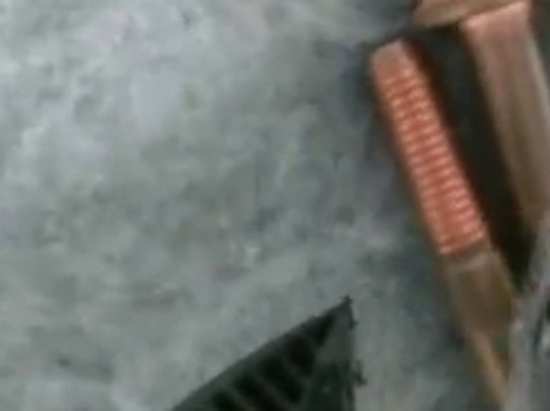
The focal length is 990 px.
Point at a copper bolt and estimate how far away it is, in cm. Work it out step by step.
Location: (469, 264)
Endpoints: (391, 44), (508, 370)
Size in the image = √((508 - 391)² + (370 - 44)²) = 346 px
Physical size ≈ 4.5 cm
Distance from the camera = focal length × physical size / size in the image = 990 × 4.5 / 346 = 12.9 cm
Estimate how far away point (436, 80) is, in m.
0.130
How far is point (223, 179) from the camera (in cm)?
13.0
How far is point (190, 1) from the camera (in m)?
0.128
